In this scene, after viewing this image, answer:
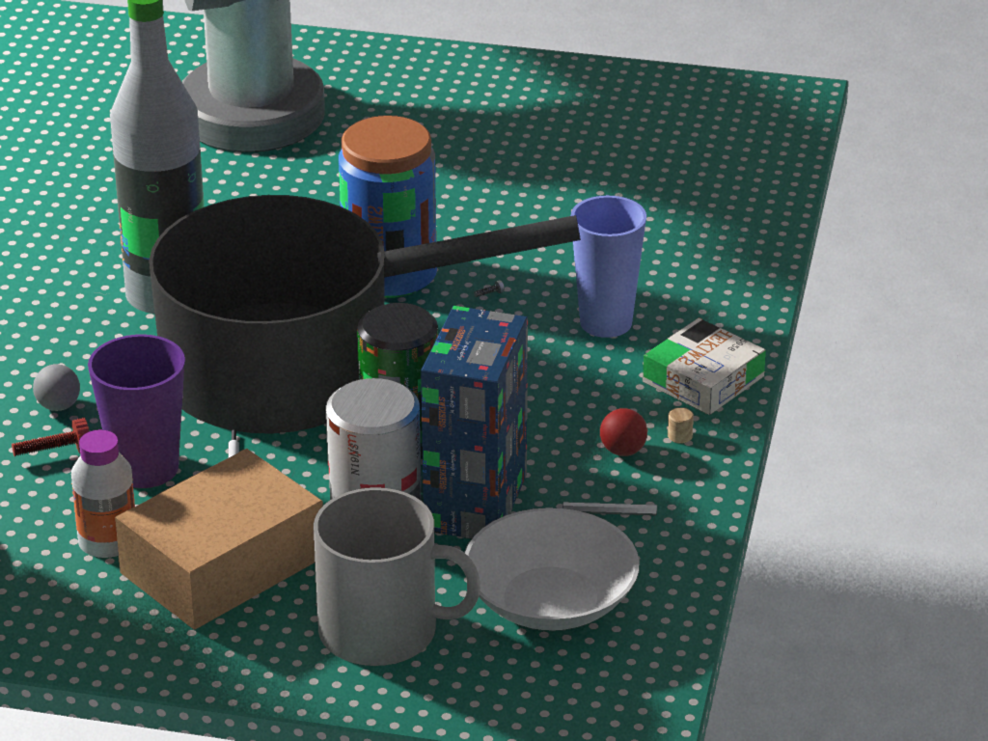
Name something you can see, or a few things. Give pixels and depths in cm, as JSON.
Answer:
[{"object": "box", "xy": [703, 366], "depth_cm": 256.1}, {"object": "bowl", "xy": [553, 567], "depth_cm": 237.8}]

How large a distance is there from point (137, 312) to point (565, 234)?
412 mm

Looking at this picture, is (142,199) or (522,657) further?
(142,199)

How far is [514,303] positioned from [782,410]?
127.9cm

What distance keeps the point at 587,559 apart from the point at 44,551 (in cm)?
43.5

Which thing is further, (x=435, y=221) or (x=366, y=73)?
(x=366, y=73)

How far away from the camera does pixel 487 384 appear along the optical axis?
7.615 ft

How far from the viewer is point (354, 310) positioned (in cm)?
249.9

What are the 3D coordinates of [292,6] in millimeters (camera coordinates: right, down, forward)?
(-324, -586, 4814)

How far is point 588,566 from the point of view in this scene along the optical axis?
2372mm

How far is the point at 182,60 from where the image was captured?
305.3 cm

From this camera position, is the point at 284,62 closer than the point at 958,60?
Yes

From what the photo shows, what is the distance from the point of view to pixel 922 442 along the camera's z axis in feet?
12.654

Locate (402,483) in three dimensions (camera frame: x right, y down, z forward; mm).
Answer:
(-73, 91, 2392)

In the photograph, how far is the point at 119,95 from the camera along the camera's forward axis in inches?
101.71

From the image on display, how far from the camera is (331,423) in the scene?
2370 mm

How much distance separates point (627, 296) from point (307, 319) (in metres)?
0.314

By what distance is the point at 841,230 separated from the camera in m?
4.270
